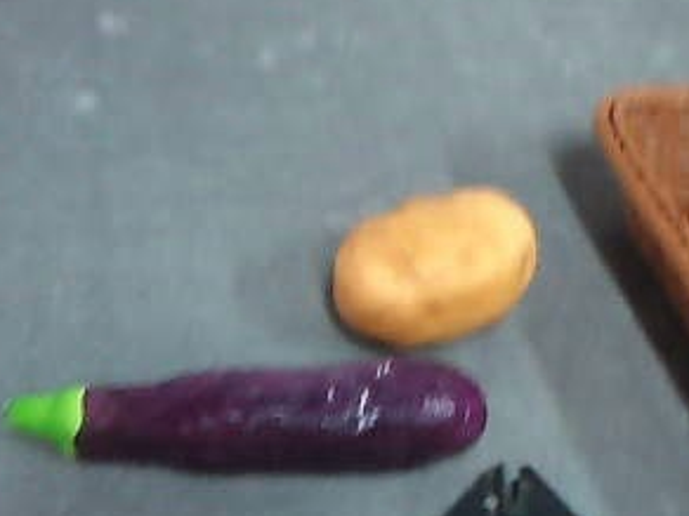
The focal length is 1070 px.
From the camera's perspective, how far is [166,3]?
626 mm

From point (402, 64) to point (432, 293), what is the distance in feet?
0.757

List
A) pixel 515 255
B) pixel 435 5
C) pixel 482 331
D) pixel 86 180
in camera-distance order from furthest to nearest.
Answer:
pixel 435 5 → pixel 86 180 → pixel 482 331 → pixel 515 255

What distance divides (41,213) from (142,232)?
0.139 feet

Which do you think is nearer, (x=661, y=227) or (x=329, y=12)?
(x=661, y=227)

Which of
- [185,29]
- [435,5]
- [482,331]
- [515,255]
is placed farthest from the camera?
[435,5]

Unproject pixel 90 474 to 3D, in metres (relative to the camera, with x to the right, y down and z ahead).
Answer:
(-0.089, 0.078, 0.399)

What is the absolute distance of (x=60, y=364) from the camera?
0.433 m

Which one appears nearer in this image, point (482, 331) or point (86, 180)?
point (482, 331)

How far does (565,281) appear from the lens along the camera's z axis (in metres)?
0.510

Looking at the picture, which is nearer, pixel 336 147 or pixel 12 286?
pixel 12 286

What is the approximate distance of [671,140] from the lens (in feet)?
1.765

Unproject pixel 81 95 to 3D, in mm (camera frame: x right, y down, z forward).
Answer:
(-127, -79, 555)

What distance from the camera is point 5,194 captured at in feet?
1.629

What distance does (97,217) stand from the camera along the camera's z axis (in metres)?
0.495

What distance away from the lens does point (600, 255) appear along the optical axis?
528 millimetres

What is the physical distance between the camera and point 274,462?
395mm

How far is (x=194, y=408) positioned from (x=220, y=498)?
36 mm

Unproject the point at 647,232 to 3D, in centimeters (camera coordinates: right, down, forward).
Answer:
(14.1, -1.3, 48.8)

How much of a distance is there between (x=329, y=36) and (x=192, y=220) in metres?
0.179

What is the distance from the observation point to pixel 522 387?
45.7 cm

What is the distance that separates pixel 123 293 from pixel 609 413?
21.1 cm

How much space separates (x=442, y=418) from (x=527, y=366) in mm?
83
